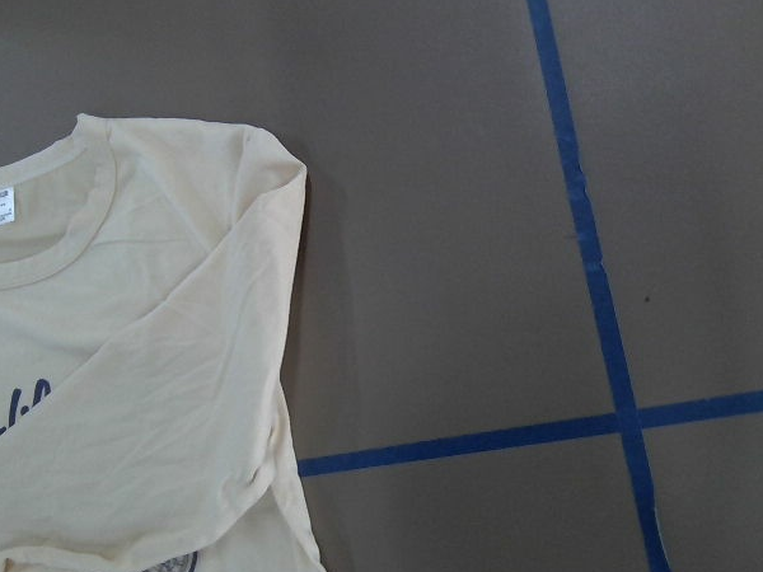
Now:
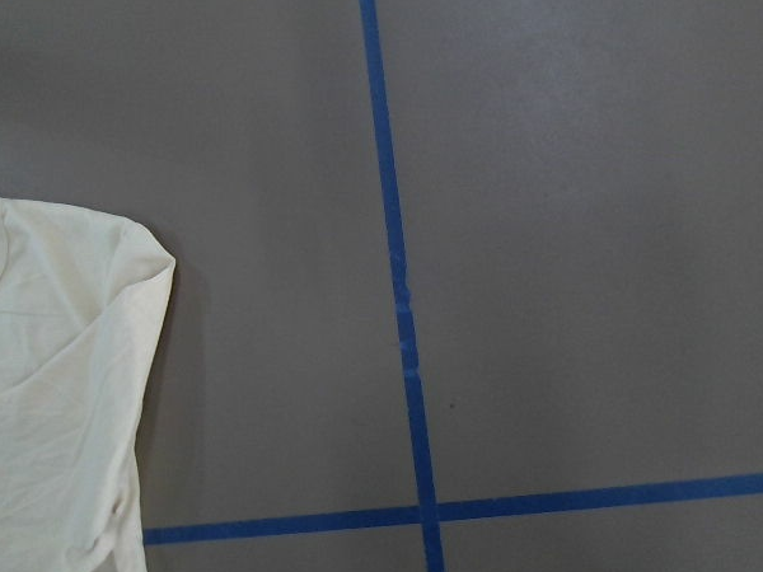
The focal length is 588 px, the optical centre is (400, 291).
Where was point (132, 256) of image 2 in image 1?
[261, 163]
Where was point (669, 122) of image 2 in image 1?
out of view
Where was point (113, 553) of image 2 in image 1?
[272, 485]
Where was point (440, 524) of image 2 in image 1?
[643, 431]
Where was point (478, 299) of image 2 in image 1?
[671, 175]
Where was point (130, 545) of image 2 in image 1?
[287, 477]
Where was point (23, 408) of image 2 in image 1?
[152, 341]
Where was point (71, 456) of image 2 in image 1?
[211, 388]
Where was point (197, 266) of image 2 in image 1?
[331, 171]
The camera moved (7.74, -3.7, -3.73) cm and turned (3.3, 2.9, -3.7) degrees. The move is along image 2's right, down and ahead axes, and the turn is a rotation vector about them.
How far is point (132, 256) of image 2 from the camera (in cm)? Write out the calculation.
In image 1: (261, 163)
Lens distortion: small
With the camera's turn undone = (261, 163) rotated by (-3.3, -2.9, 3.7) degrees = (238, 187)
Shift in x = 238 - 132 = 106 px
Pixels from centre = 238 - 400 = -162 px
Depth = (focal length * move right - pixels from centre * move ahead) / shift = (588 * 7.74 - (-162) * (-3.73)) / 106 = (4551.12 - 604.26) / 106 = 3946.86 / 106 = 37.2 cm
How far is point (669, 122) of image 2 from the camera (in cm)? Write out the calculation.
In image 1: out of view, so can't triangulate
Depth by eye: about 32.5 cm
